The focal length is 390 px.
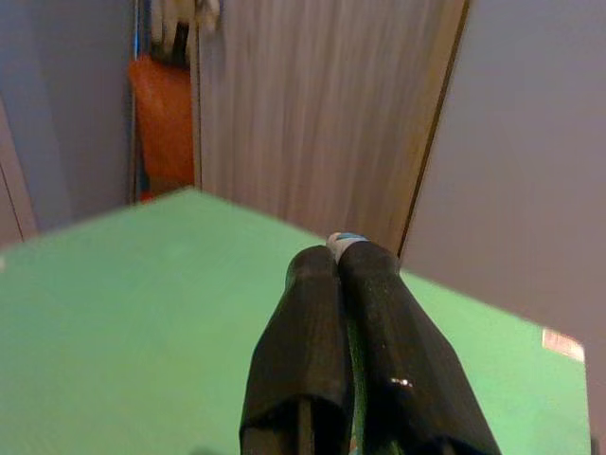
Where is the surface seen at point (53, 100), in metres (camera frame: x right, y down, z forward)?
(-0.540, -0.271, 0.813)

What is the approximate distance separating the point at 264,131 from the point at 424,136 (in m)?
0.336

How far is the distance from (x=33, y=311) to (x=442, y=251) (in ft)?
1.861

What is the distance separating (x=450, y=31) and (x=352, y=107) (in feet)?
0.705

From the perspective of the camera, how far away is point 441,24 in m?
0.601

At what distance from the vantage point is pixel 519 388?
302 mm

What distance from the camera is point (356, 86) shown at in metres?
0.710

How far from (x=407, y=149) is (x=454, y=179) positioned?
0.146 metres

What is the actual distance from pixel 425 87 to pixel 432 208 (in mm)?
204

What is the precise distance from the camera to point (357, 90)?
713 millimetres

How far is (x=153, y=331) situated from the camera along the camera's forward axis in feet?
1.019

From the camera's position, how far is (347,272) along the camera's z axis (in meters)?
0.080

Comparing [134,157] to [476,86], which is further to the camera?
[134,157]

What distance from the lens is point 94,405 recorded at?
246 millimetres

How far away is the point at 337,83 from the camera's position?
71.9 cm

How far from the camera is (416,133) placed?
0.673 meters

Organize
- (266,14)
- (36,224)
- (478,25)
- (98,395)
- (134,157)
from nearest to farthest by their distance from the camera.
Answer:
(98,395) → (478,25) → (266,14) → (36,224) → (134,157)

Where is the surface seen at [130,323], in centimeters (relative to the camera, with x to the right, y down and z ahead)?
(-14.6, 7.9, 31.6)

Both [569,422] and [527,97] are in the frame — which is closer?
[569,422]

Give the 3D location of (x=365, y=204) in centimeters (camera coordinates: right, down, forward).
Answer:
(11.9, -4.8, 80.3)

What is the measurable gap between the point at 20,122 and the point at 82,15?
267 mm

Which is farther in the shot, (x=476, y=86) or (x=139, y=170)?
(x=139, y=170)

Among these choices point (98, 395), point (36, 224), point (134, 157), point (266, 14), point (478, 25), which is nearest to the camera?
point (98, 395)
